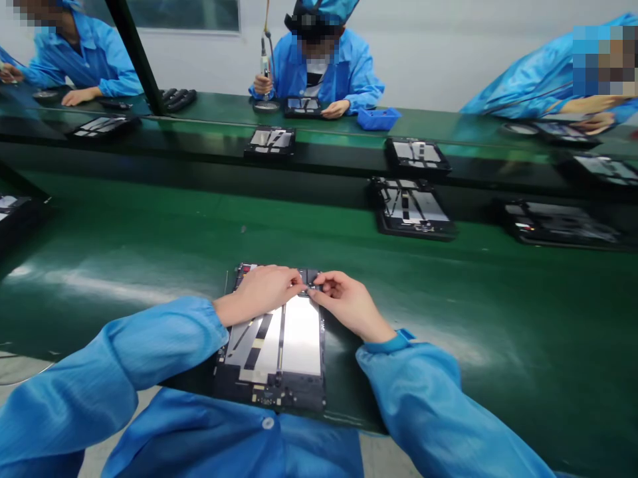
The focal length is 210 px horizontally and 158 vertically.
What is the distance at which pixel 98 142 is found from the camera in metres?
0.504

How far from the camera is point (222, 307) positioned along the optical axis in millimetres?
263

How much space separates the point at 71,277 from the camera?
28.4cm

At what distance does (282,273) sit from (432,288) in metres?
0.307

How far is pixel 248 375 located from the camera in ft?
0.909

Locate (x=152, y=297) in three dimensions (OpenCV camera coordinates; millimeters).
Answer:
(-296, 141, 313)

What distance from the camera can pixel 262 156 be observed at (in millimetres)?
653

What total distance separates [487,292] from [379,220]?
255 mm

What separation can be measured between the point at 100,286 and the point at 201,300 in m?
0.236

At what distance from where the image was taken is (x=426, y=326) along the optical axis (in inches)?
16.70

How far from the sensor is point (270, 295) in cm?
28.7

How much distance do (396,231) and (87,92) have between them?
1.409 metres

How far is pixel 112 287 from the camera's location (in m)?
0.298

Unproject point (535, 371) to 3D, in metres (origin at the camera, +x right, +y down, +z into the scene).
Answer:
(0.307, 0.263, 0.433)

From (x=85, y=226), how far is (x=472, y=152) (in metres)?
1.753

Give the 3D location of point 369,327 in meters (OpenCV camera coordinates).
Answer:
(0.060, 0.157, 0.319)

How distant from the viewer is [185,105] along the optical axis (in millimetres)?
795

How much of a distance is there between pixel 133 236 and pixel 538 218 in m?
0.953

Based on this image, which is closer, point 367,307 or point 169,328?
point 169,328
